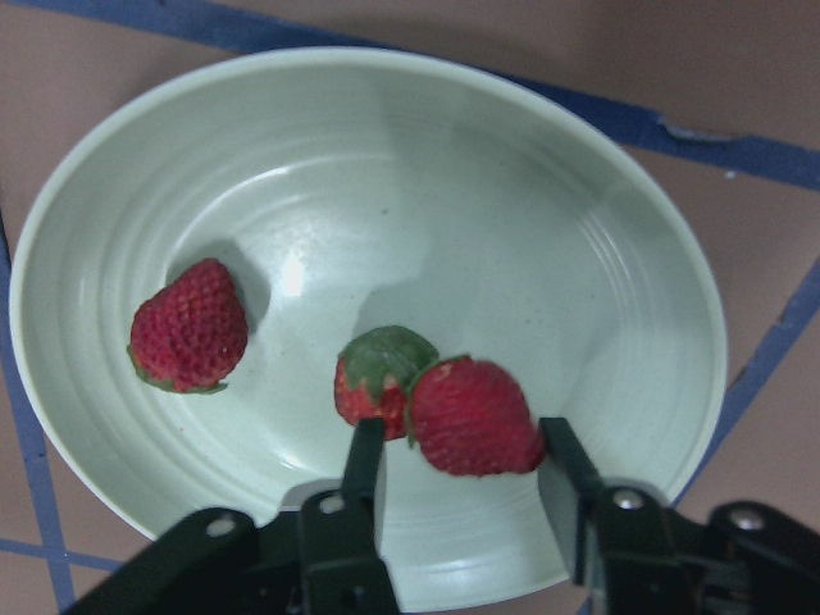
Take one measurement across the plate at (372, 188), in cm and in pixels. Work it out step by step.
Actual size ≈ 17.3 cm
Edges: (12, 309), (704, 257)
Apparent size = √((704 − 12)² + (309 − 257)²) = 694 px
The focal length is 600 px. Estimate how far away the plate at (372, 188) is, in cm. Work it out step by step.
Depth = focal length × actual size ÷ apparent size = 600 × 17.3 ÷ 694 = 15.0 cm
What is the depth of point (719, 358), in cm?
15.2
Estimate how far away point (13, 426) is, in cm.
22.0
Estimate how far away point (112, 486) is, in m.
0.194
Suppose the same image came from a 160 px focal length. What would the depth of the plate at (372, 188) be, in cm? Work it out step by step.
Depth = focal length × actual size ÷ apparent size = 160 × 17.3 ÷ 694 = 4.0 cm
